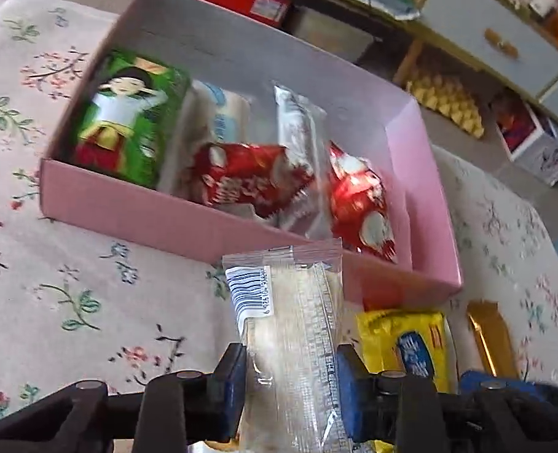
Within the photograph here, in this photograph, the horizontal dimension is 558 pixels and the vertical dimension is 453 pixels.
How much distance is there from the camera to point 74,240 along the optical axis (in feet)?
0.712

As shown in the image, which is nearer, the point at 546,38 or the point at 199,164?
the point at 199,164

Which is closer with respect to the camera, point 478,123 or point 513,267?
point 513,267

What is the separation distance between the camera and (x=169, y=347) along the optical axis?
211 millimetres

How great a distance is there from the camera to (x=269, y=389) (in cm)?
13.9

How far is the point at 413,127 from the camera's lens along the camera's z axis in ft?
1.208

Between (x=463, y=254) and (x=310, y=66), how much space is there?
0.202m

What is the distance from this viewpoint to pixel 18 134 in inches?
9.19

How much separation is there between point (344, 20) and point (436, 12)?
0.222 metres

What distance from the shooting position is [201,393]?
0.342 feet

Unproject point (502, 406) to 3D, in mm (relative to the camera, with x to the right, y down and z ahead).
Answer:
(46, 37, 81)

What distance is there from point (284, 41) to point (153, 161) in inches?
7.31

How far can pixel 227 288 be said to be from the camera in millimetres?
244

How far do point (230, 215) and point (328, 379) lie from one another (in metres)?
0.101

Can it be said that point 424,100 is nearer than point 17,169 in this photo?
No

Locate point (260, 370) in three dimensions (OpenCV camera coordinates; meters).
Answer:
(-0.006, 0.046, 0.142)

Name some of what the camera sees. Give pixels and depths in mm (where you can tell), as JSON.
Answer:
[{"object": "clear-wrapped snack", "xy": [294, 348]}, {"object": "pink box", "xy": [233, 231], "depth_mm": 223}]

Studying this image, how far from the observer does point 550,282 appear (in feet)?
1.349
